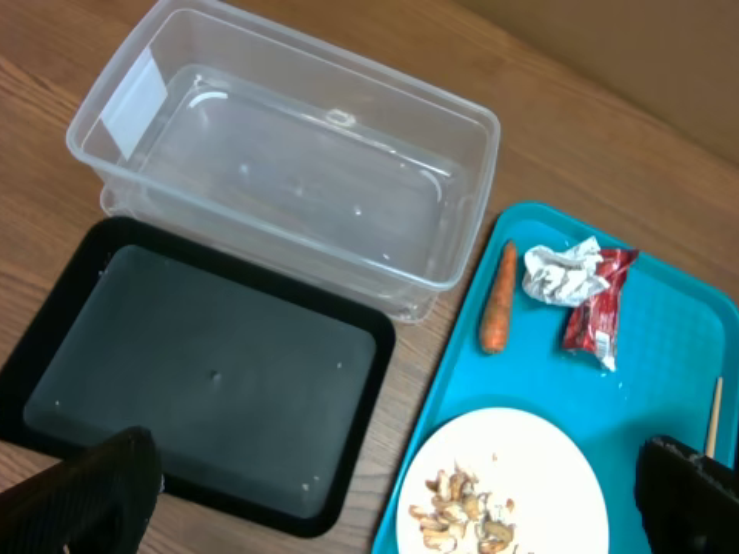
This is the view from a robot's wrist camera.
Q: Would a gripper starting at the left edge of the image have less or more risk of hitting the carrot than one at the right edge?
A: less
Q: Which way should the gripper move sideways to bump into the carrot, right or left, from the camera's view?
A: right
